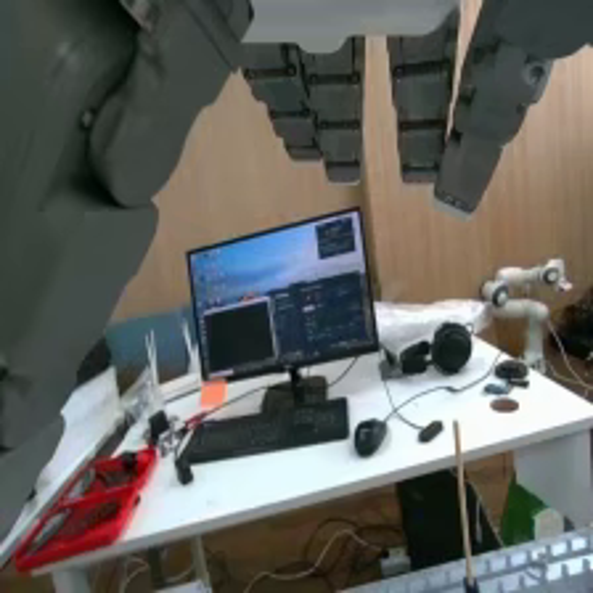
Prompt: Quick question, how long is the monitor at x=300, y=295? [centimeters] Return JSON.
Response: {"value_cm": 53.2}

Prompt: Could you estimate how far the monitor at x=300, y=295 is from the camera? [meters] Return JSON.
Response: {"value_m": 1.076}

